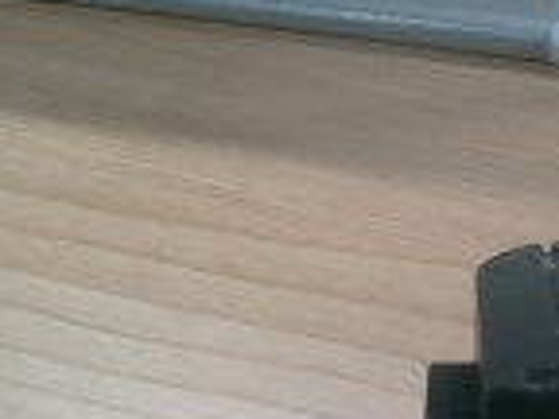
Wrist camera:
Q1. In this picture, how far from the camera is the spot at x=328, y=29, in cm?
A1. 23.8

Q2. How far into the scene is the spot at x=118, y=316, counting from the camera, in cm?
A2. 19.6

Q3. Depth check: is the spot at x=471, y=87 in front of the spot at x=110, y=52 from the camera's point of view? (Y/N)
A3. Y

Q4. What is the direct line distance between the spot at x=118, y=316 and the spot at x=471, y=87, in cm?
A4. 10.1

